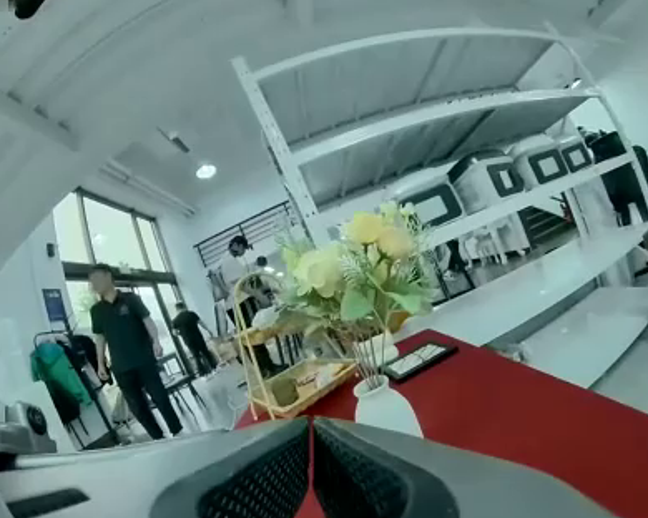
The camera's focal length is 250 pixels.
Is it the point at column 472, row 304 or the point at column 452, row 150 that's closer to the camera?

the point at column 472, row 304

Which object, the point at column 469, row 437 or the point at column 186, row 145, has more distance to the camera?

the point at column 186, row 145

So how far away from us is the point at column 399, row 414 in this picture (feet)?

0.7 feet

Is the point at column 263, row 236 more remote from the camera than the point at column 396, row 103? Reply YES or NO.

YES

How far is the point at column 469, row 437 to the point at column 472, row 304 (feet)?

3.4 feet

